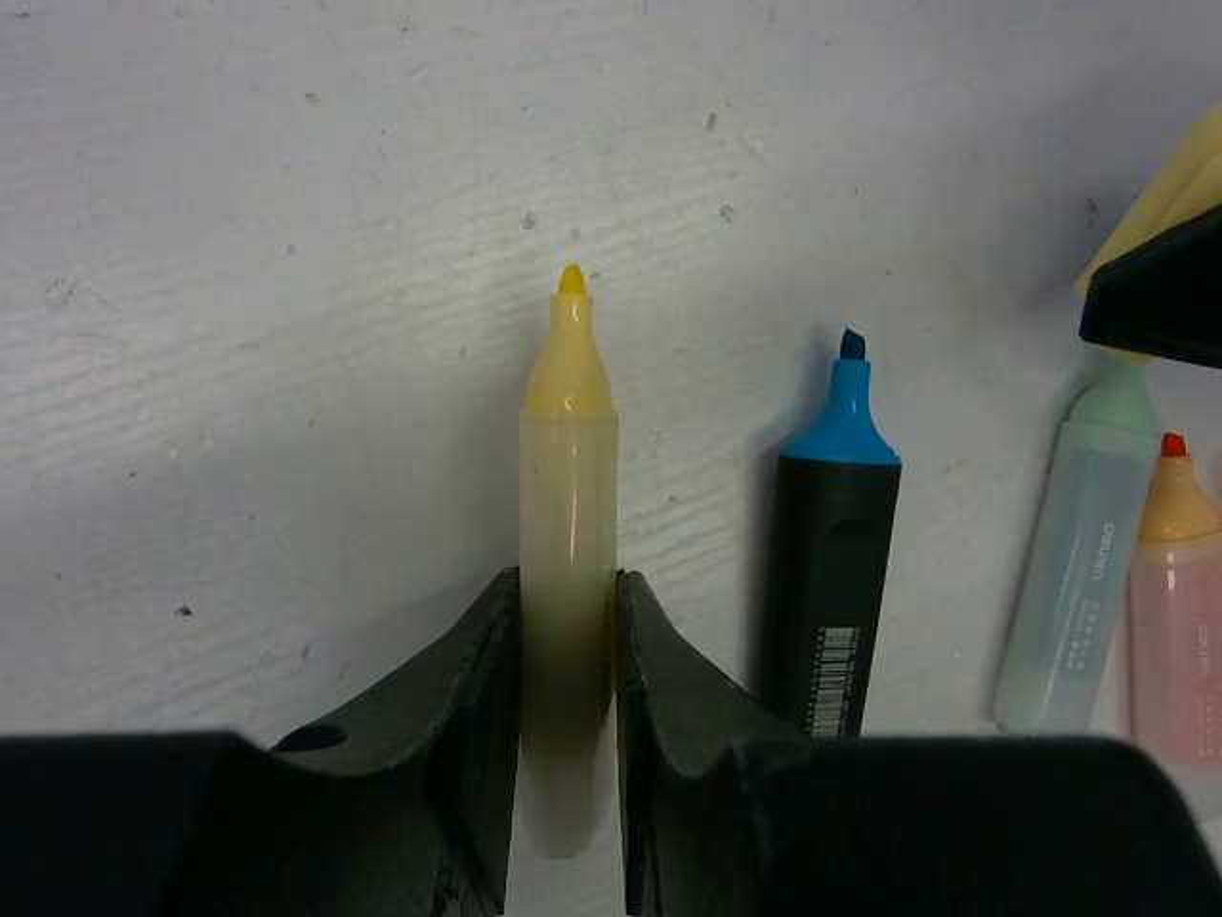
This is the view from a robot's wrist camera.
Query: To drop the black-bodied pen at (837, 472) out of the shot soonest, which way should the camera pan, right or left?
Result: Left.
Query: After rotating the image 180 degrees, does the pastel yellow pen at (569, 425) appear to the left of the black-bodied pen at (837, 472)?
Result: No.
